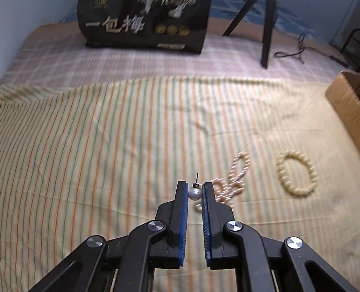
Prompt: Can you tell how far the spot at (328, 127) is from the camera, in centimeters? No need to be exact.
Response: About 26 cm.

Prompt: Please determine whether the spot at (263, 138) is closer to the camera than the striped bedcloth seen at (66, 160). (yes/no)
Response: No

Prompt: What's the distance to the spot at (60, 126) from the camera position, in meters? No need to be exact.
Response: About 0.21 m.

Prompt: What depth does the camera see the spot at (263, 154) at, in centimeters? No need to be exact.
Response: Approximately 22 cm.

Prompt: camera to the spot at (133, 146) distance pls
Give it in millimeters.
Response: About 211 mm.

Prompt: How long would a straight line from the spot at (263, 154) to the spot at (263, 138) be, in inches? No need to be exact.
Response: Approximately 1 in.

